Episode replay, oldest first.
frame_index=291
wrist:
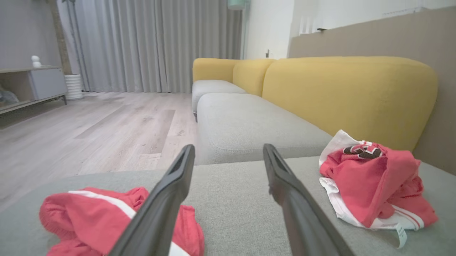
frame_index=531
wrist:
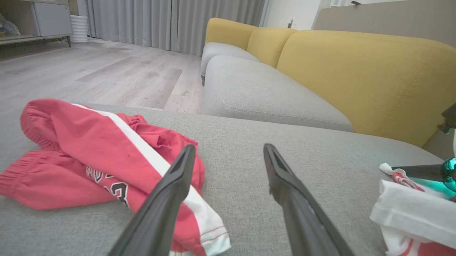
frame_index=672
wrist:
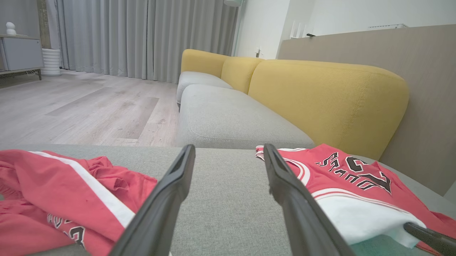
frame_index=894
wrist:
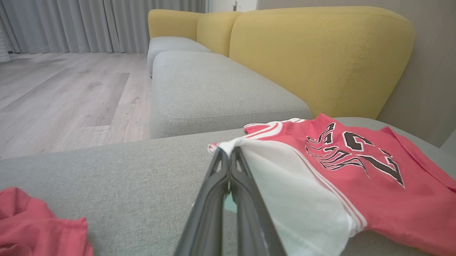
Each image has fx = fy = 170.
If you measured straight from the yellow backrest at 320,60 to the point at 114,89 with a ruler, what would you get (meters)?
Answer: The Euclidean distance from the yellow backrest at 320,60 to the point at 114,89 measures 1.559 m.
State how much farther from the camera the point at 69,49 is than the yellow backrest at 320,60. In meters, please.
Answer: With the yellow backrest at 320,60 set to zero depth, the point at 69,49 sits at 1.928 m.
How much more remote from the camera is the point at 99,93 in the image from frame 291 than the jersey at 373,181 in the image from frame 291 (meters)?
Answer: Compared with the jersey at 373,181 in the image from frame 291, the point at 99,93 in the image from frame 291 is farther from the lens by 2.718 m.
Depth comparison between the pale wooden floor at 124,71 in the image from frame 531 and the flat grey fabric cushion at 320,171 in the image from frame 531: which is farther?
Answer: Of the two, the pale wooden floor at 124,71 in the image from frame 531 and the flat grey fabric cushion at 320,171 in the image from frame 531, the farther is the pale wooden floor.
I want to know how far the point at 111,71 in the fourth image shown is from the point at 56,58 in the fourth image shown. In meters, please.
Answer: The segment joining the point at 111,71 in the fourth image shown and the point at 56,58 in the fourth image shown has a length of 1.063 m.
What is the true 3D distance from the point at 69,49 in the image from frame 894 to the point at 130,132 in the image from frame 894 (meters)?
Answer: The real-world distance between the point at 69,49 in the image from frame 894 and the point at 130,132 in the image from frame 894 is approximately 2.839 m.
